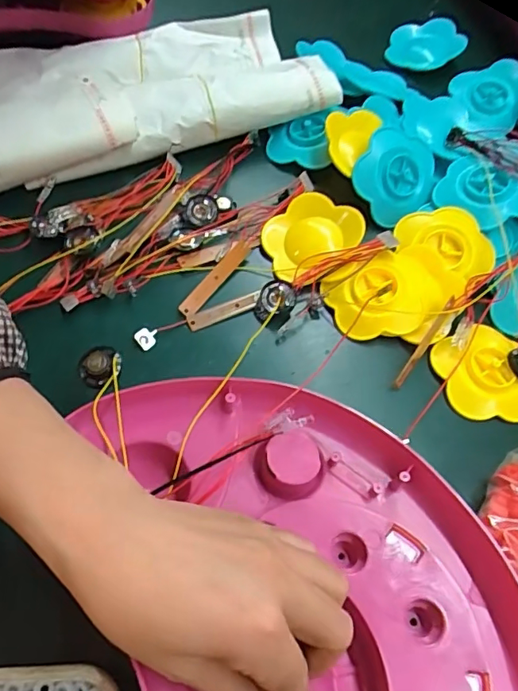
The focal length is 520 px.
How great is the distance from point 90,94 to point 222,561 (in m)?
0.40

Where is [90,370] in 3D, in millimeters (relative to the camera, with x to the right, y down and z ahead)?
(-103, 16, 314)

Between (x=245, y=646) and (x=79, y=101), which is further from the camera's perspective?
(x=79, y=101)

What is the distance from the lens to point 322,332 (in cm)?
40.3

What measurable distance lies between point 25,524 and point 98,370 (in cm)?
11.5

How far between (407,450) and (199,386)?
0.13 metres

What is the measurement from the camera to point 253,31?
51.7 cm

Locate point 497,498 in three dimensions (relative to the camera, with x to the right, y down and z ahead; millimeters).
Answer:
(149, 96, 323)

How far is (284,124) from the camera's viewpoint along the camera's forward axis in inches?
19.22

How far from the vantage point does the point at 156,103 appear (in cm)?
44.8

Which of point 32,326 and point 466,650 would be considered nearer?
point 466,650

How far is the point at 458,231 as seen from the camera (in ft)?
1.40

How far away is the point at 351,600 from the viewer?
272 millimetres

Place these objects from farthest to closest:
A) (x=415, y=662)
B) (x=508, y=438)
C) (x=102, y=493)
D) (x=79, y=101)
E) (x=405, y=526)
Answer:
1. (x=79, y=101)
2. (x=508, y=438)
3. (x=405, y=526)
4. (x=415, y=662)
5. (x=102, y=493)

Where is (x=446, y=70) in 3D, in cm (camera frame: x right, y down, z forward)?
(20.2, -29.6, 57.8)

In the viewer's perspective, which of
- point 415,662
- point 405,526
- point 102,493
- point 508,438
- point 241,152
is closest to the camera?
point 102,493

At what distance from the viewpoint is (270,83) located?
483 millimetres

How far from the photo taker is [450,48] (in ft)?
1.89

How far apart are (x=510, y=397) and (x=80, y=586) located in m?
0.31

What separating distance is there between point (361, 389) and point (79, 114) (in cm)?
30.7

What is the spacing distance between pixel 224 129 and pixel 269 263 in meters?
0.14

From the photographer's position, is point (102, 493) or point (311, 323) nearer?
point (102, 493)

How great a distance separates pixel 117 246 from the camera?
0.41 metres
